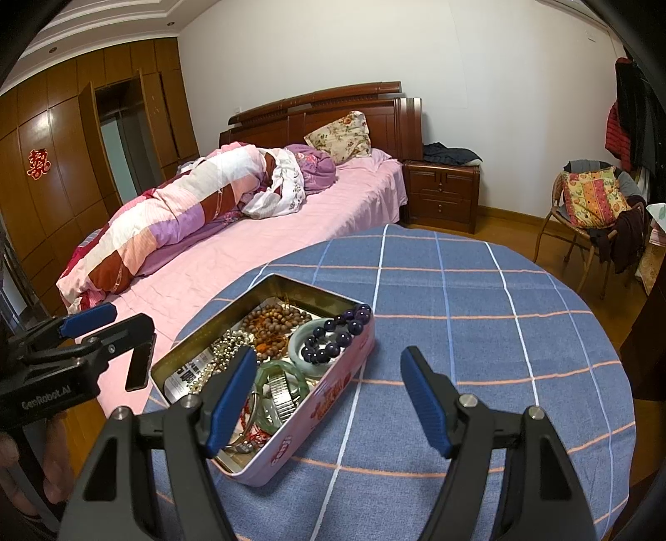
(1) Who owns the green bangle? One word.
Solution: Unknown
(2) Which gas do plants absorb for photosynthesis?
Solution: Carbon dioxide
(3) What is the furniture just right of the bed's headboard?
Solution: A wooden nightstand
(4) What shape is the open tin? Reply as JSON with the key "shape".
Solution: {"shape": "rectangular"}
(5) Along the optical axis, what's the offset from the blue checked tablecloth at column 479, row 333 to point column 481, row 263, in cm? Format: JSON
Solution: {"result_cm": 9}
